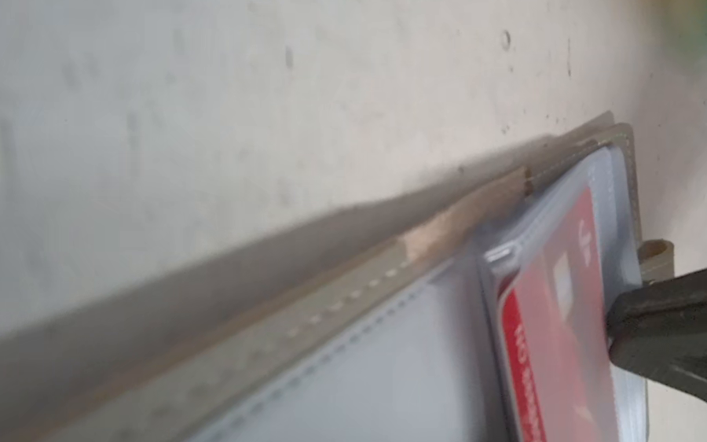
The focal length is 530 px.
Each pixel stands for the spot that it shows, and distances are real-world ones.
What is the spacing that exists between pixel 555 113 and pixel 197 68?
0.269ft

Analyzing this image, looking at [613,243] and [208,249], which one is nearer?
[208,249]

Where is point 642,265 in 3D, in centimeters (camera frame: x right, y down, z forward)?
(8.5, 1.2, 14.0)

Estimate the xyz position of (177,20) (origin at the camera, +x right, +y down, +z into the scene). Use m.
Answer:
(-0.014, -0.017, 0.055)

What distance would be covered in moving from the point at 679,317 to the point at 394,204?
8.3cm

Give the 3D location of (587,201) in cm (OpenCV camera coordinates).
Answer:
(5.3, -0.4, 11.0)

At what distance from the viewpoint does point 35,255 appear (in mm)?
50

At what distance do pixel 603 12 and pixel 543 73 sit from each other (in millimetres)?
44

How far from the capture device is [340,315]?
0.067 meters

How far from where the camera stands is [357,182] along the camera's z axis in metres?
0.070

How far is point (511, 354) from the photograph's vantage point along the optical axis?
81 mm

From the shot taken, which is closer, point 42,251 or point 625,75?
point 42,251

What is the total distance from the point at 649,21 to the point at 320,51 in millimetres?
150

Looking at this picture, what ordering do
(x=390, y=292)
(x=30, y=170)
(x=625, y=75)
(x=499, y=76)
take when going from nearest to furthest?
(x=30, y=170) < (x=390, y=292) < (x=499, y=76) < (x=625, y=75)

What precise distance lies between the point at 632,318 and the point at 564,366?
0.120 ft

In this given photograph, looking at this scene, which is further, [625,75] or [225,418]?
[625,75]

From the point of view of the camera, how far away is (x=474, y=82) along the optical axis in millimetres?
87

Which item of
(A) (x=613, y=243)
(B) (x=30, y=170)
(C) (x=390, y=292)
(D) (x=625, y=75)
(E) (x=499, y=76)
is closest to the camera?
(B) (x=30, y=170)

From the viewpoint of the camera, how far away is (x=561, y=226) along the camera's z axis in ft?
0.308

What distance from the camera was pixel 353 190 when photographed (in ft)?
0.230

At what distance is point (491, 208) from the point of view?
0.291 feet

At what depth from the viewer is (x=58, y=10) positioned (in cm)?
5.0

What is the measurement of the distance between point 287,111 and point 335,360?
2.7 centimetres
